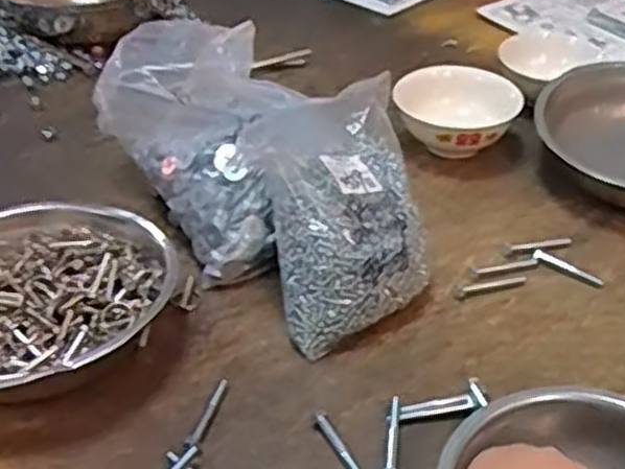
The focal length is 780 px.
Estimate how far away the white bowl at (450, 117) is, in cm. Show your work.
Edges: (392, 99), (524, 99)
Actual size ≈ 15.4 cm
Apparent size = 524 − 392 = 132 px
Depth = focal length × actual size / apparent size = 780 × 15.4 / 132 = 91.0 cm
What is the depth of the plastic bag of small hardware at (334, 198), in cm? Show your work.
Edges: (309, 99), (367, 328)
Actual size ≈ 20.6 cm
Apparent size = √((367 − 309)² + (328 − 99)²) = 236 px
Depth = focal length × actual size / apparent size = 780 × 20.6 / 236 = 68.1 cm
